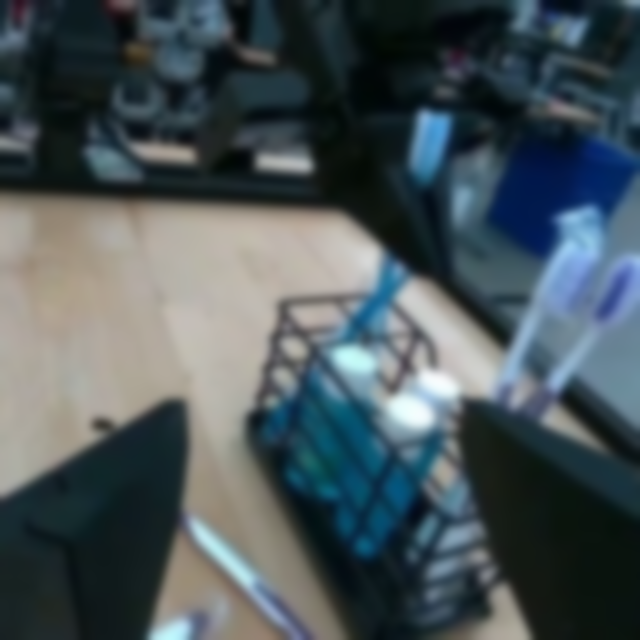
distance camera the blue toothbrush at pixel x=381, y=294 32.4 centimeters
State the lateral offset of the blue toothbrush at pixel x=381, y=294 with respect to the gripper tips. 5.3 centimeters right
